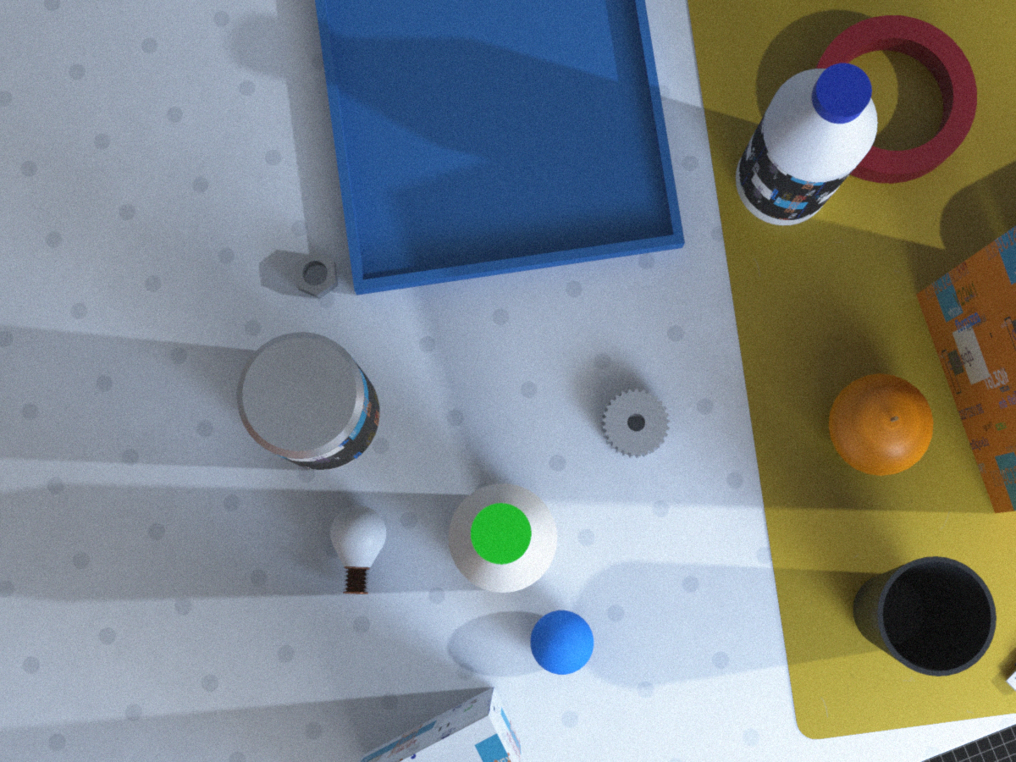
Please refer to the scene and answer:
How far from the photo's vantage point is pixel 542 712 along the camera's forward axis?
95.2cm

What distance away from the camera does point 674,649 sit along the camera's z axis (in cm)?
95.6

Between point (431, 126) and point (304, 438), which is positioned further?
point (431, 126)

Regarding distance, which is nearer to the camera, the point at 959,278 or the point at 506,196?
the point at 959,278

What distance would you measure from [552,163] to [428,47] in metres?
0.114

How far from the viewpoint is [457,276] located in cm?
97.3

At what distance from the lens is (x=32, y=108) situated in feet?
3.291

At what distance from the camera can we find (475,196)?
3.251ft

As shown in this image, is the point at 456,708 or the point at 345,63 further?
the point at 345,63

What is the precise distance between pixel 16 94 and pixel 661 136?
1.413 feet

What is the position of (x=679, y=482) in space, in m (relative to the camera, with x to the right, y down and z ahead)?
(0.111, 0.065, 0.970)

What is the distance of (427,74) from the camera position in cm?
100.2

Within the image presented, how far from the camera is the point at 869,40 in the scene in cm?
98.0

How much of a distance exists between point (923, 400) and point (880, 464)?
0.158 ft

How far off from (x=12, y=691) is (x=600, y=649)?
0.375 m

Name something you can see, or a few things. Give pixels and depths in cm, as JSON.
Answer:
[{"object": "nut", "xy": [306, 265], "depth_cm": 97.8}, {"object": "ball", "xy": [561, 642], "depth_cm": 91.8}]

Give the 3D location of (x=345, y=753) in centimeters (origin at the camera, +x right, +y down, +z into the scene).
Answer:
(-10.3, 23.5, 94.9)

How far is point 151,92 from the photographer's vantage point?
100.4 centimetres
